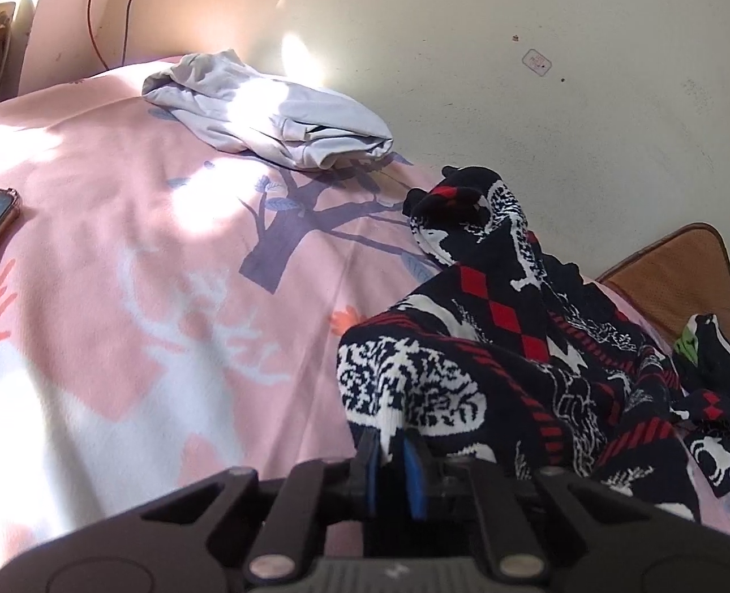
Could you check which is nearer to the camera, the folded white garment at (272,111) or the brown cushion at (679,275)?

folded white garment

Could you check which is nearer to the camera, the pink bed cover at (120,292) or the spot at pixel (98,398)?

spot at pixel (98,398)

Could you check which is nearer to the camera, the spot at pixel (109,237) or the spot at pixel (686,76)?

spot at pixel (109,237)

Could you check which is nearer to the camera, the spot at pixel (433,261) or the spot at pixel (724,186)?

spot at pixel (433,261)

Could you check which is nearer to the camera, the spot at pixel (287,269) or the spot at pixel (529,204)?

spot at pixel (287,269)

how far the folded white garment at (272,111) from the pink bed cover at (120,292)
Measure in mm. Just the number.

235

Please give distance of the spot at pixel (529,204) from the spot at pixel (724,186). Measure in mm. Just the number.

327

